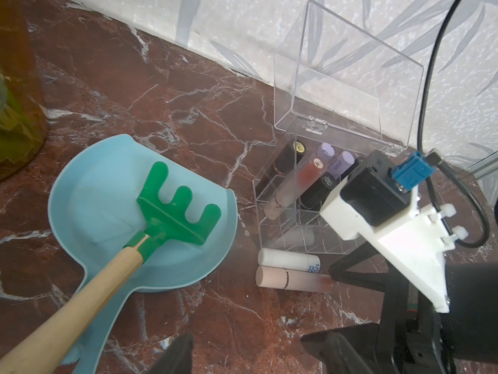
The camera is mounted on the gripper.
1. If someone pokes the left side of the green toy rake located at (176,216) from the camera's perspective, does it slide closer or farther with respect to the blue scoop located at (83,189)?
Farther
2. Of the green toy rake located at (176,216) or the blue scoop located at (83,189), which would a left-moving sweep hit last?
The blue scoop
